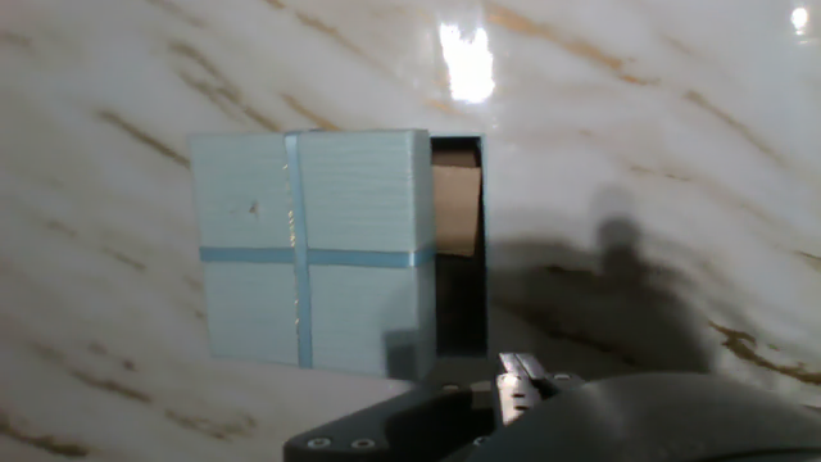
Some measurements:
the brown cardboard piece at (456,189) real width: 1.1 inches
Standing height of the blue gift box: 4.1 inches
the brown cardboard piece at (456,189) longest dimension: 2.2 inches
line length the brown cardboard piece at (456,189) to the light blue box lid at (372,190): 2.3 inches
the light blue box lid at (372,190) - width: 3.0 inches
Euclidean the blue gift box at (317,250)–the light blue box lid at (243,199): 2.3 inches
